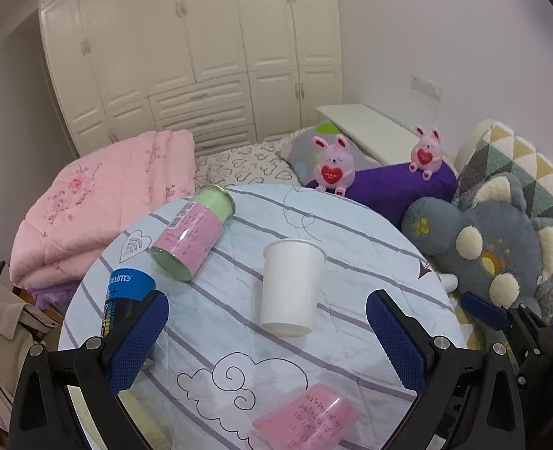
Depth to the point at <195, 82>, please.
1487 mm
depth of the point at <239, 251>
332 mm
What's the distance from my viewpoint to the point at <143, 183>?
859 mm
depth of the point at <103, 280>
302 mm
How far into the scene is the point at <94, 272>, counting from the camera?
313 mm
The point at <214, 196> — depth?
333 mm
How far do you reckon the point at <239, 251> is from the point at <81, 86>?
2030 mm
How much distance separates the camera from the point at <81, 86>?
1166 mm
